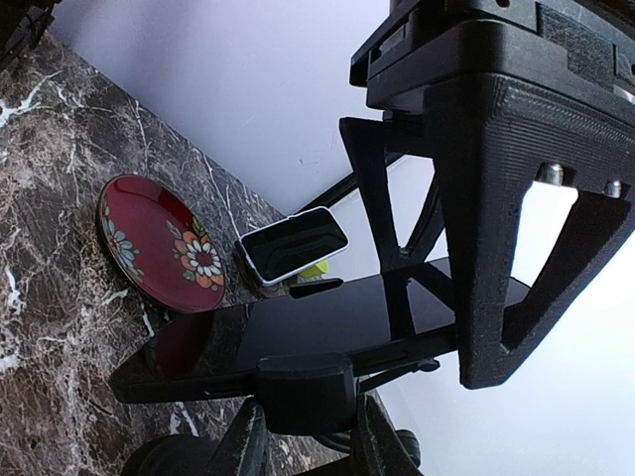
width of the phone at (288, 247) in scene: 8 centimeters
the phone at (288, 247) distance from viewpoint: 45 centimeters
